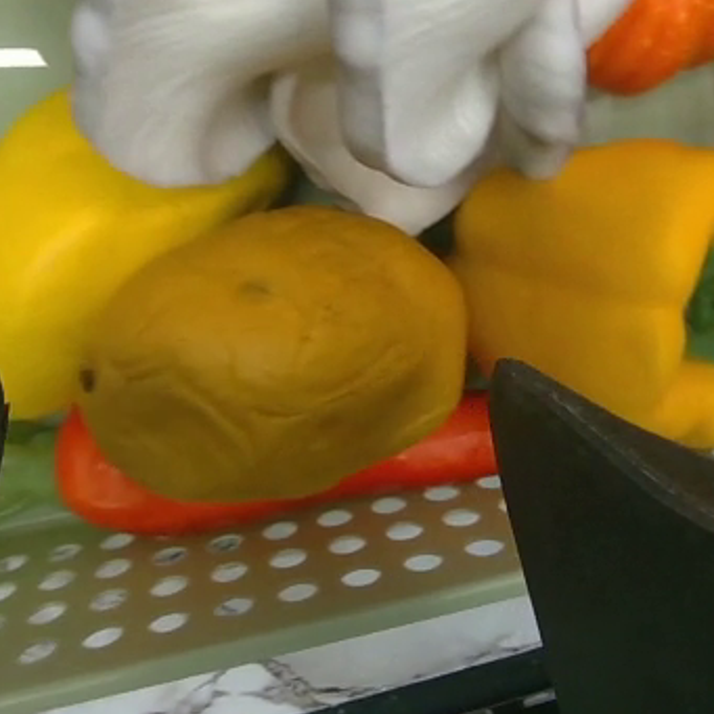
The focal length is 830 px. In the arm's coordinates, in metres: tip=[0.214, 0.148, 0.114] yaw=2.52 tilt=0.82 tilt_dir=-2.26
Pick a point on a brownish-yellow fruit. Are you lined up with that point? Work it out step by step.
Brownish-yellow fruit: at (275, 348)
Spot straight below the gripper: (243, 379)
Gap right in the image ≈ 0.006 m
Gap up in the image ≈ 0.005 m
Image right, in the arm's axes = (cos(yaw), sin(yaw)) = (cos(2.52), sin(2.52)) = (-0.813, 0.582)
Image up, in the arm's axes = (-sin(yaw), cos(yaw)) = (-0.582, -0.813)
Move = gap right × image right + gap up × image up = 0.006 × (-0.813, 0.582) + 0.005 × (-0.582, -0.813) = (-0.008, -0.001) m
Target = tip + move = (0.214, 0.148) + (-0.008, -0.001) = (0.206, 0.147) m
Distance to move = √((-0.008)² + (-0.001)²) = 0.008 m
Lined up (within 0.02 m)? 0.008 < 0.02, so yes
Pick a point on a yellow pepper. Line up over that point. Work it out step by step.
Yellow pepper: at (631, 273)
Spot straight below the gripper: (243, 379)
Gap right in the image ≈ 0.080 m
Gap up in the image ≈ 0.018 m
Image right, in the arm's axes = (cos(yaw), sin(yaw)) = (cos(2.52), sin(2.52)) = (-0.813, 0.582)
Image up, in the arm's axes = (-sin(yaw), cos(yaw)) = (-0.582, -0.813)
Move = gap right × image right + gap up × image up = 0.080 × (-0.813, 0.582) + 0.018 × (-0.582, -0.813) = (-0.076, 0.032) m
Target = tip + move = (0.214, 0.148) + (-0.076, 0.032) = (0.138, 0.180) m
Distance to move = √((-0.076)² + 0.032²) = 0.082 m
Already lined up (within 0.02 m)? 0.082 ≥ 0.02, so no
